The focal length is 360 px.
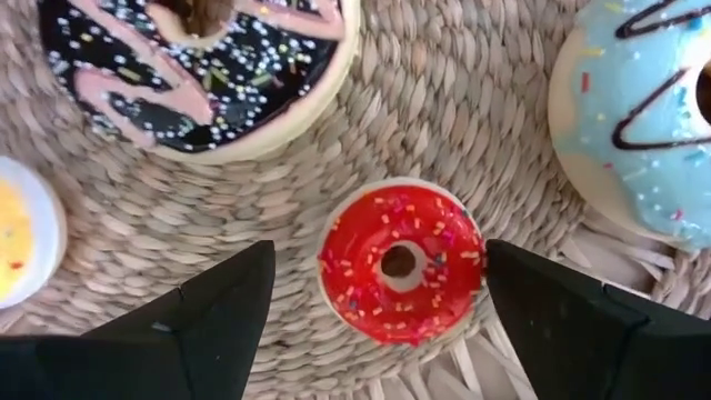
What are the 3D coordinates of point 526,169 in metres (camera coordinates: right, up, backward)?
(0.057, 0.009, -0.118)

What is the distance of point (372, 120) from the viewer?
4.57 inches

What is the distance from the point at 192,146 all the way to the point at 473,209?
0.086 meters

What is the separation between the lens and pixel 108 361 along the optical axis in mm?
41

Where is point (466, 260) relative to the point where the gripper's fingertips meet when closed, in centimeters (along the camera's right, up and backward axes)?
(2.1, 0.1, 1.0)

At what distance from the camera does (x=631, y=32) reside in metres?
0.087

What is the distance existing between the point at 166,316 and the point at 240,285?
19mm

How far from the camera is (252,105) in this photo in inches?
3.36

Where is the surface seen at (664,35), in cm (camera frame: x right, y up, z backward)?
(7.5, 3.9, -8.6)

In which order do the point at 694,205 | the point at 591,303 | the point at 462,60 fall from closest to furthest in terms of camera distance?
the point at 591,303 < the point at 694,205 < the point at 462,60

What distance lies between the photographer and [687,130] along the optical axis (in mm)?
87

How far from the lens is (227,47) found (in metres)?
0.084

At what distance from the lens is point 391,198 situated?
0.326ft

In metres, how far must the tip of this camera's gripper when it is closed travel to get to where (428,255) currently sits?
0.013

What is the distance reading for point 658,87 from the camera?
87mm

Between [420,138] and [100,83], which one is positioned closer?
[100,83]

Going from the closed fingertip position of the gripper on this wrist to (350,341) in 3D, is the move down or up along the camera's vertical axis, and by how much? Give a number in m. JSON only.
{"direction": "down", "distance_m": 0.030}

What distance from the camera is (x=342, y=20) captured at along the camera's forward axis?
0.281 ft

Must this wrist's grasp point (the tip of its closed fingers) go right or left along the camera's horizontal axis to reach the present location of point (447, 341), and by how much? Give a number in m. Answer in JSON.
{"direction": "right", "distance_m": 0.021}

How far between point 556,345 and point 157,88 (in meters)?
0.107

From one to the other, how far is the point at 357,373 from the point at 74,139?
12.3 cm

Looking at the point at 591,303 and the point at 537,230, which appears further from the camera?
the point at 537,230

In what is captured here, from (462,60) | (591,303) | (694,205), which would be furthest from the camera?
(462,60)

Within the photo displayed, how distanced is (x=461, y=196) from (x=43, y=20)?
12.2cm

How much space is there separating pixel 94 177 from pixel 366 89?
0.307ft

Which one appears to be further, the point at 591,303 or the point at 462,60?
the point at 462,60

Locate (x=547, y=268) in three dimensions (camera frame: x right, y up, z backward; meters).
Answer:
(0.046, -0.017, -0.085)
